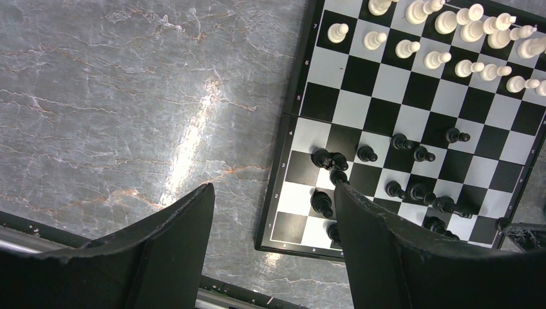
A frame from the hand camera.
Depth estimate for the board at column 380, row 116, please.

around 26.8 centimetres

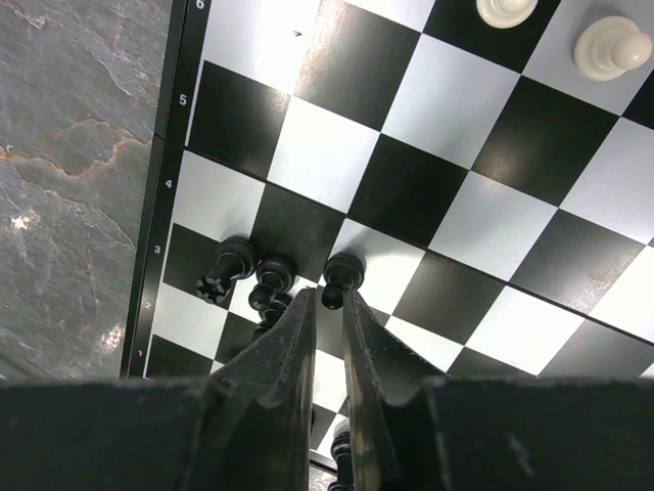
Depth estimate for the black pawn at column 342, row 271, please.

around 16.5 centimetres

